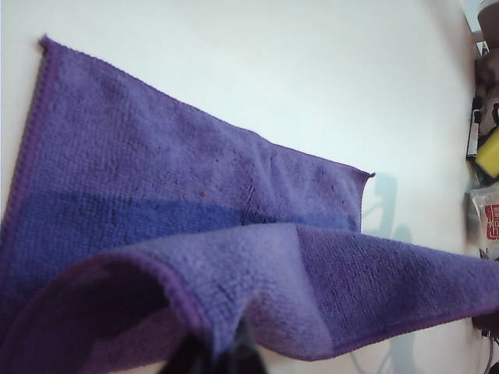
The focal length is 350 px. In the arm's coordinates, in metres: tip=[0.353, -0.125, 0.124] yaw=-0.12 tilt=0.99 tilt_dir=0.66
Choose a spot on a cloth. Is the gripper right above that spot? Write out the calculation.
Cloth: at (158, 225)
Where the gripper would land: (109, 296)
Error right in the image ≈ 0.031 m
Error up in the image ≈ 0.028 m
Image right, in the arm's axes = (cos(yaw), sin(yaw)) = (cos(-0.12), sin(-0.12)) = (0.993, -0.120)
Image up, in the arm's axes = (-sin(yaw), cos(yaw)) = (0.120, 0.993)
Move = error right · image right + error up · image up = 0.031 · (0.993, -0.120) + 0.028 · (0.120, 0.993) = (0.034, 0.024) m
Goal = tip + move = (0.353, -0.125) + (0.034, 0.024) = (0.387, -0.101) m
Distance to move = √(0.034² + 0.024²) = 0.042 m
Lined up (within 0.02 m)? 0.042 ≥ 0.02, so no
